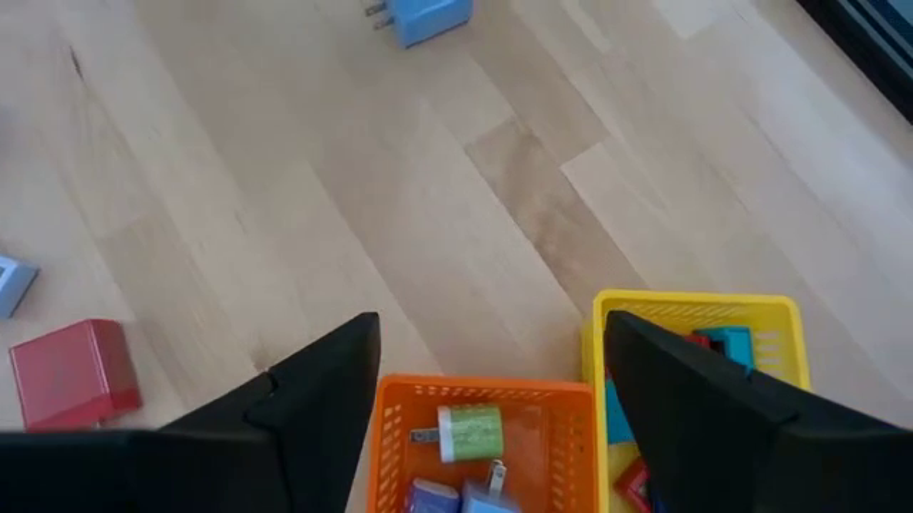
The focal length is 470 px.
> You're looking through the wrist camera. How would you move to aim straight at the blue charger block near (430, 22)? In metres, please. Roughly is fine.
0.03 left, 0.09 up
> Is the yellow bin near (682, 312) located on the left relative to the gripper in this image? Reply YES or NO.
NO.
> How far must the fingertips go to be at the orange bin near (559, 442)? In metres, please. Roughly is fine. Digits only.
0.19
> Suppose you drive the end effector forward by 0.1 metres. Would you still come up short of the blue charger block near (430, 22)? Reply YES or NO.
YES.
> how much further does the gripper need to advance to be level with the yellow bin near (682, 312)
In metres, please. Roughly is fine. Digits only.
0.14
